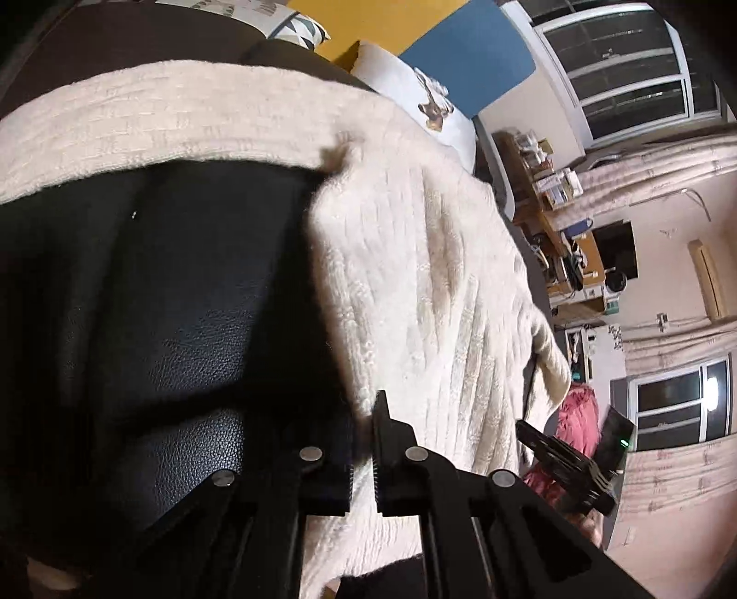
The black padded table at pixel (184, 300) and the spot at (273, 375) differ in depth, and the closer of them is the black padded table at pixel (184, 300).
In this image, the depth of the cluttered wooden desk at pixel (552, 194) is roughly 112.4 centimetres.
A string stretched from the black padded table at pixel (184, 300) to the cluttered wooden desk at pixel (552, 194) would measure 159.5 centimetres.
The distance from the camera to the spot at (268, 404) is 15.4 centimetres.
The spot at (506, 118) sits 101.2 centimetres from the camera.
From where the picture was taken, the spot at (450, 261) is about 28.4 centimetres away.
